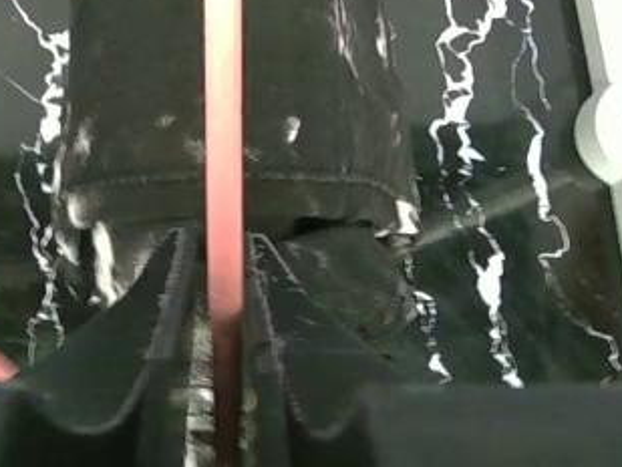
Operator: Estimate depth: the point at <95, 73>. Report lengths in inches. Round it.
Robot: approx. 7 inches
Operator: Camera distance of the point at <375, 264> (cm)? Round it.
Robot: approx. 17 centimeters
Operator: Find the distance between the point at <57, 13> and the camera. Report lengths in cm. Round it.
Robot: approx. 43 centimeters
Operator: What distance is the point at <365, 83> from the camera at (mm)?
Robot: approx. 177 millimeters
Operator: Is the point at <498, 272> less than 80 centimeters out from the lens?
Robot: yes
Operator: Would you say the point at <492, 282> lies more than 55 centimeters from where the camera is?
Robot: no
